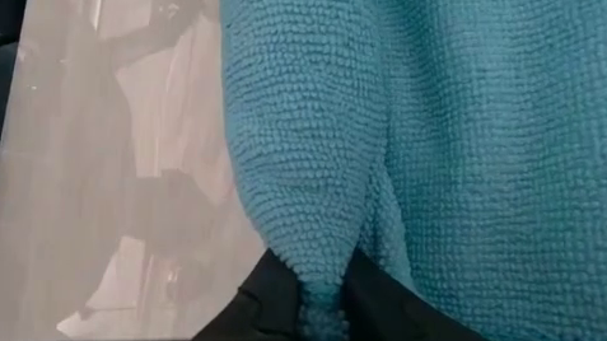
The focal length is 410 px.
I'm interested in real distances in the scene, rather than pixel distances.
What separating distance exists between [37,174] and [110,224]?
64mm

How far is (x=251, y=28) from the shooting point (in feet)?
0.316

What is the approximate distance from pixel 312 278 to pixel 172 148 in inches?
3.80

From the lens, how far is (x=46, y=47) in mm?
215

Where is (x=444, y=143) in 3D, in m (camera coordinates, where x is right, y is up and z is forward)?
(0.036, 0.007, 0.107)

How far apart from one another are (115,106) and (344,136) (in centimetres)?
12.8

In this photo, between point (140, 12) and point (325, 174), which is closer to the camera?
point (325, 174)

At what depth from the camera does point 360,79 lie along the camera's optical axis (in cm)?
9.7

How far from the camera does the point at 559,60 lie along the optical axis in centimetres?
10.1

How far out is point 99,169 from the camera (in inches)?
6.90

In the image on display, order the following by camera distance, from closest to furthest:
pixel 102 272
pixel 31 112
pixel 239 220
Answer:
pixel 239 220
pixel 102 272
pixel 31 112

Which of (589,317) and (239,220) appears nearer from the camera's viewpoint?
(589,317)

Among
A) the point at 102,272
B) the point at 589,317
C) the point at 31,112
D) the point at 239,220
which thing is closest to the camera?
the point at 589,317

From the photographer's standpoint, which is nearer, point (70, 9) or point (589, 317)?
point (589, 317)

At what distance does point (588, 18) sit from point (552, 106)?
0.021 m

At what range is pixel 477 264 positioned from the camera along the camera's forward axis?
98 mm

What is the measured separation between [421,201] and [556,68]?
0.044 meters

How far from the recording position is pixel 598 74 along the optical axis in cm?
9.5

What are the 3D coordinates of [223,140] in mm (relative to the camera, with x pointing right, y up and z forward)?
(-29, 11, 146)

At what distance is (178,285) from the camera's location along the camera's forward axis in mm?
142

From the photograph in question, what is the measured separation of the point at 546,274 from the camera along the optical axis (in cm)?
9.2

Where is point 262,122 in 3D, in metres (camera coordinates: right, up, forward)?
(-0.009, 0.011, 0.092)

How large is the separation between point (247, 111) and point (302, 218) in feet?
0.091
